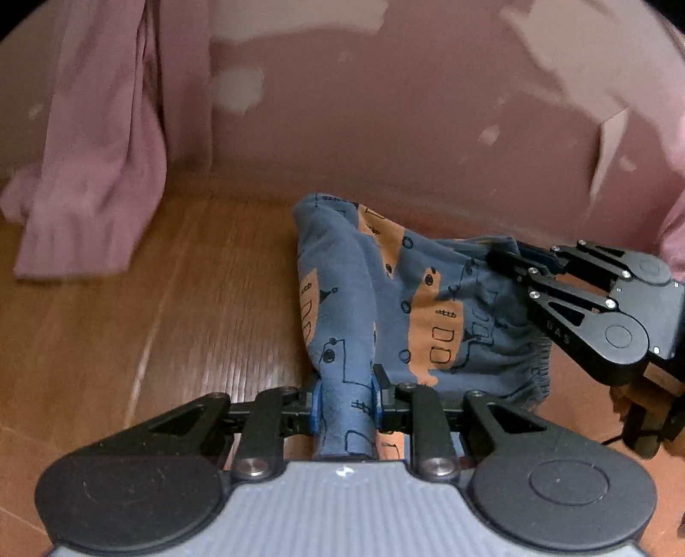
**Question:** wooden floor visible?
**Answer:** yes

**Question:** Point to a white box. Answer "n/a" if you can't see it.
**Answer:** n/a

